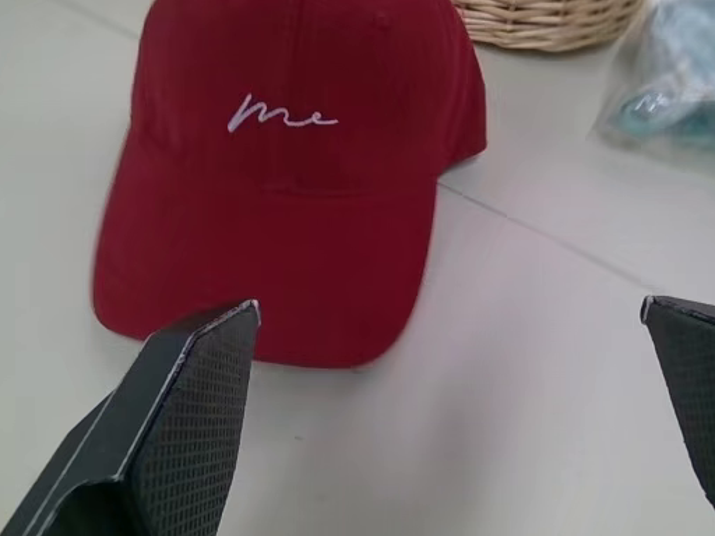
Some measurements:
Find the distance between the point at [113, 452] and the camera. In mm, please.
58 millimetres.
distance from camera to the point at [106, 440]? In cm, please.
6.0 centimetres.
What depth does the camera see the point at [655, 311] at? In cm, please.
9.5 centimetres.
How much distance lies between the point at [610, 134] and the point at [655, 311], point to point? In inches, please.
11.7 inches.
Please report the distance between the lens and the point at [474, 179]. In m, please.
0.304 metres.
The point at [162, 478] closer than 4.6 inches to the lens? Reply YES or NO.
YES.
